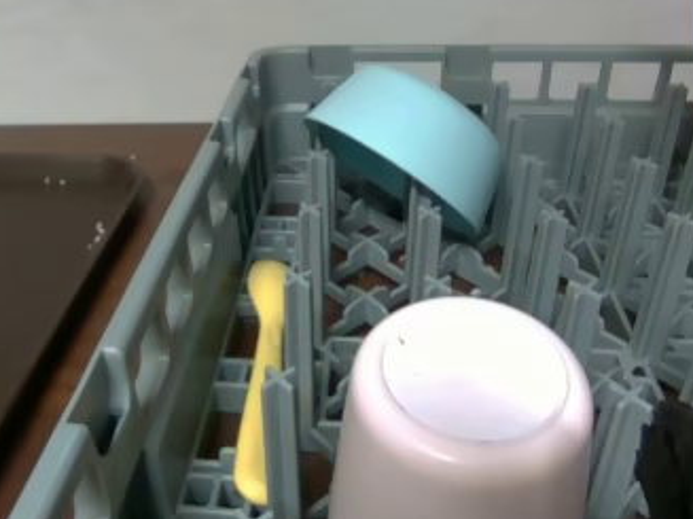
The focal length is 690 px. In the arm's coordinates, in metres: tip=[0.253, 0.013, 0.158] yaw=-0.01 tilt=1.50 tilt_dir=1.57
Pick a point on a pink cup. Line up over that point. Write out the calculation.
Pink cup: pixel (456, 511)
Where the gripper would land: below the picture
Gap right in the picture ≈ 0.035 m
Gap up in the picture ≈ 0.039 m
Picture right, in the arm's axes = (cos(yaw), sin(yaw)) = (cos(-0.01), sin(-0.01)) = (1.000, -0.010)
Picture up, in the arm's axes = (-sin(yaw), cos(yaw)) = (0.010, 1.000)
Move = gap right · picture right + gap up · picture up = 0.035 · (1.000, -0.010) + 0.039 · (0.010, 1.000) = (0.035, 0.039) m
Goal = tip + move = (0.253, 0.013) + (0.035, 0.039) = (0.288, 0.052) m
Distance to move = √(0.035² + 0.039²) = 0.052 m
Lined up before moving (within 0.02 m)? 0.052 ≥ 0.02, so no
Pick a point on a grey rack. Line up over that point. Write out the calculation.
Grey rack: pixel (613, 251)
Where the gripper would land: below the picture
Gap right in the picture ≈ 0.165 m
Gap up in the picture ≈ 0.253 m
Picture right, in the arm's axes = (cos(yaw), sin(yaw)) = (cos(-0.01), sin(-0.01)) = (1.000, -0.010)
Picture up, in the arm's axes = (-sin(yaw), cos(yaw)) = (0.010, 1.000)
Move = gap right · picture right + gap up · picture up = 0.165 · (1.000, -0.010) + 0.253 · (0.010, 1.000) = (0.168, 0.251) m
Goal = tip + move = (0.253, 0.013) + (0.168, 0.251) = (0.421, 0.264) m
Distance to move = √(0.168² + 0.251²) = 0.302 m
Lined up before moving (within 0.02 m)? 0.302 ≥ 0.02, so no
